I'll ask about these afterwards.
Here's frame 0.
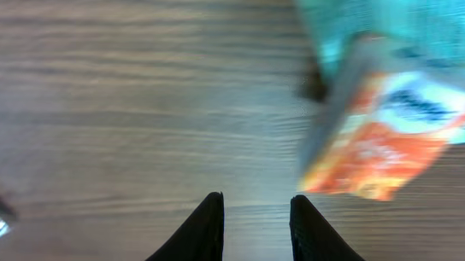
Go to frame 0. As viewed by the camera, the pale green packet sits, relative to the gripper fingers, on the right.
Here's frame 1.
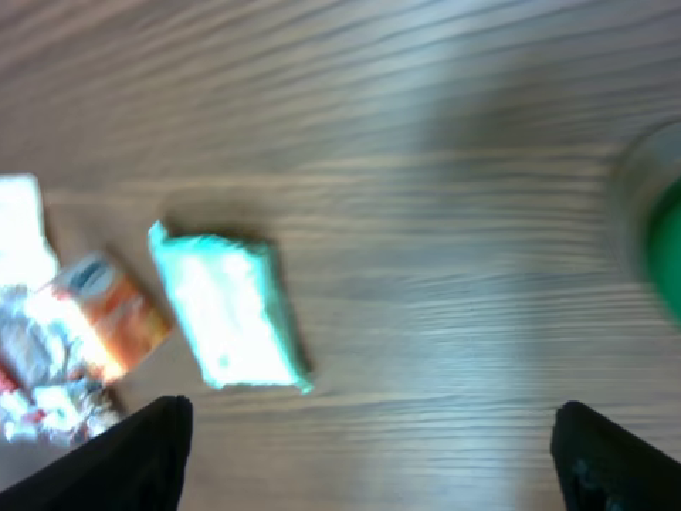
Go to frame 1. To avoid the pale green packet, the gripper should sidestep right.
